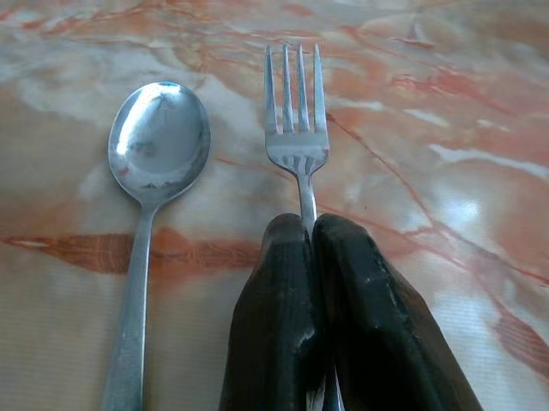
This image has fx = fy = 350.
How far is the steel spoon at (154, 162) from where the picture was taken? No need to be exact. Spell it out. One hundred eighteen millimetres.
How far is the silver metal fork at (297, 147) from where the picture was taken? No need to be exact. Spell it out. One hundred thirty-seven millimetres.
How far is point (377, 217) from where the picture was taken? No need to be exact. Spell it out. One hundred twenty-four millimetres.
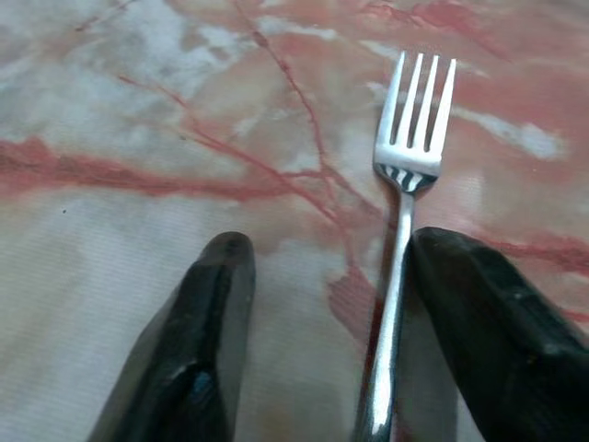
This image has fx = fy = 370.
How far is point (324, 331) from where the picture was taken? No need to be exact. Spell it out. Ninety-three millimetres.
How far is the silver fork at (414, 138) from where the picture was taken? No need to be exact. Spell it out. One hundred twenty millimetres.
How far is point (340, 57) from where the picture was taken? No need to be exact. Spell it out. One hundred forty-eight millimetres.
